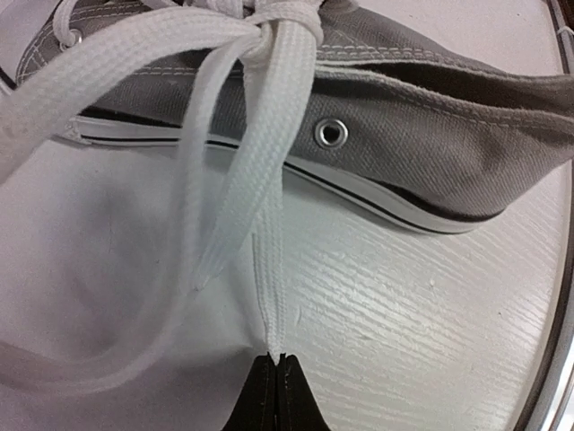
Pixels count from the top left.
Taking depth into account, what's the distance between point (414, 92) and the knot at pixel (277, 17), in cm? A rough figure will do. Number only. 4
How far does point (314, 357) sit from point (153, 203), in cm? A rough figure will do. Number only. 8
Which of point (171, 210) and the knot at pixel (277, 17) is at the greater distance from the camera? point (171, 210)
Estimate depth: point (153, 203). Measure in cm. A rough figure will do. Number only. 11
